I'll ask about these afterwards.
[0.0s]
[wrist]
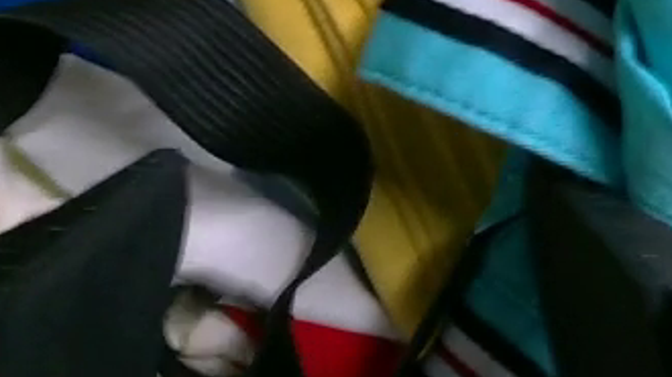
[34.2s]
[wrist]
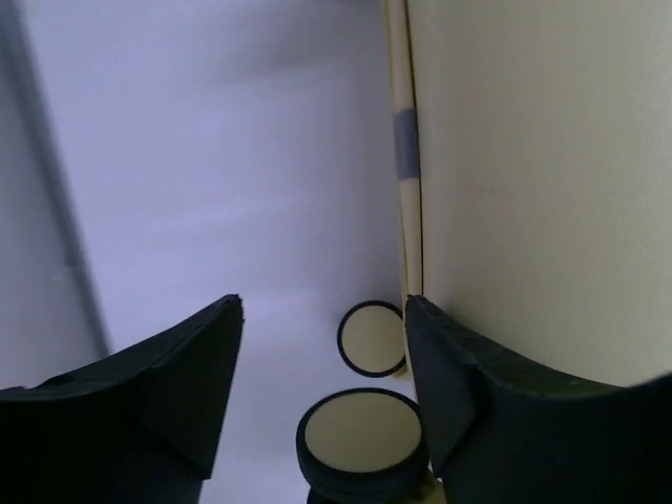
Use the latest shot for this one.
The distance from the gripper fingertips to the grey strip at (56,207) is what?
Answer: About 371 millimetres.
